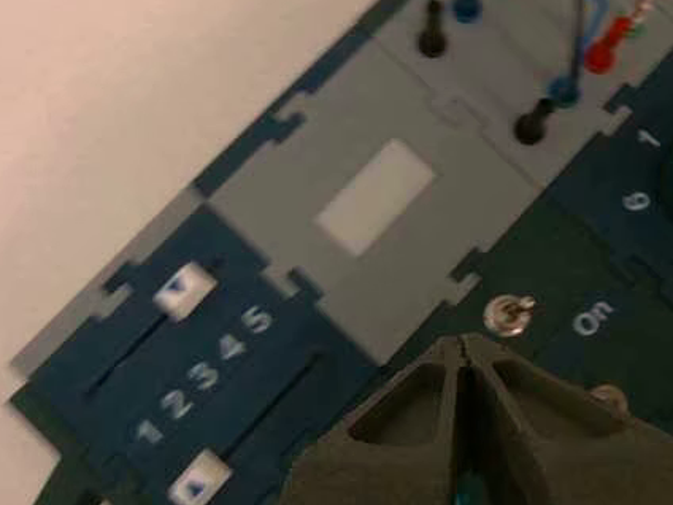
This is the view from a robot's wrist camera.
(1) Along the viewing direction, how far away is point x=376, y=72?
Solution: 29.0 centimetres or so.
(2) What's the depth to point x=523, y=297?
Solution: The camera is 27.3 centimetres from point x=523, y=297.
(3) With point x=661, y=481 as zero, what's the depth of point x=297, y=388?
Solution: by 20.1 centimetres
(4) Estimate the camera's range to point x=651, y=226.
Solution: The depth is 27.3 centimetres.
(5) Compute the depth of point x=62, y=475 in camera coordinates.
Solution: Its depth is about 27.5 centimetres.
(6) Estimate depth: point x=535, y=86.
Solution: 28.5 centimetres, roughly.
